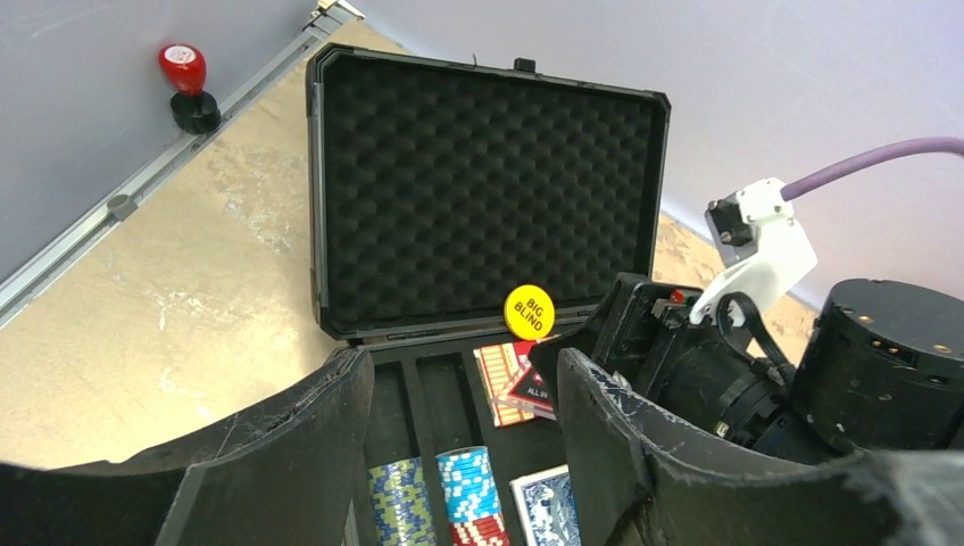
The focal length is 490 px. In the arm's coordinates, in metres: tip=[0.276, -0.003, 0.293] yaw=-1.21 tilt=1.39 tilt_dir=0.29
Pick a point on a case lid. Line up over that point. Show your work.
Case lid: at (487, 167)
Spot straight below the gripper: (333, 485)
Offset right in the image: about 0.072 m
Offset up in the image: about 0.243 m
Image right, in the arm's axes = (cos(yaw), sin(yaw)) = (cos(-1.21), sin(-1.21)) = (0.353, -0.936)
Image up, in the arm's axes = (-sin(yaw), cos(yaw)) = (0.936, 0.353)
Move = offset right * image right + offset up * image up = 0.072 * (0.353, -0.936) + 0.243 * (0.936, 0.353) = (0.253, 0.018) m
New position = tip + move = (0.276, -0.003) + (0.253, 0.018) = (0.529, 0.015) m
Length of the move = sqrt(0.253^2 + 0.018^2) = 0.254 m
Lined up to begin with (within 0.02 m)? 0.254 >= 0.02, so no
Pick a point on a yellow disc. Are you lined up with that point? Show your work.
Yellow disc: at (530, 309)
Spot straight below the gripper: (333, 485)
Offset right in the image: about 0.140 m
Offset up in the image: about 0.148 m
Image right, in the arm's axes = (cos(yaw), sin(yaw)) = (cos(-1.21), sin(-1.21)) = (0.353, -0.936)
Image up, in the arm's axes = (-sin(yaw), cos(yaw)) = (0.936, 0.353)
Move = offset right * image right + offset up * image up = 0.140 * (0.353, -0.936) + 0.148 * (0.936, 0.353) = (0.188, -0.079) m
New position = tip + move = (0.276, -0.003) + (0.188, -0.079) = (0.464, -0.082) m
Length of the move = sqrt(0.188^2 + (-0.079)^2) = 0.204 m
Lined up (within 0.02 m)? 0.204 >= 0.02, so no
